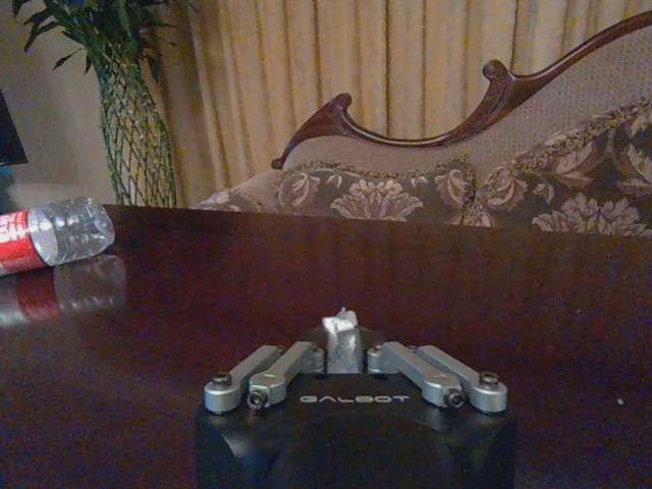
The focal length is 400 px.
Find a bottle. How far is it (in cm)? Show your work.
Position in the image: (52, 237)
Endpoints: (48, 203), (59, 264)
Size in the image = √((59 − 48)² + (264 − 203)²) = 62 px
Physical size ≈ 6.3 cm
Distance from the camera = focal length × physical size / size in the image = 400 × 6.3 / 62 = 40.6 cm
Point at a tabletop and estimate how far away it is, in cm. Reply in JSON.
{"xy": [204, 305], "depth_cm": 32.2}
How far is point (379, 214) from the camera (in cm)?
138.2
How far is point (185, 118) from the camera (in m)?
2.489
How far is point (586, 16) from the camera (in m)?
1.611
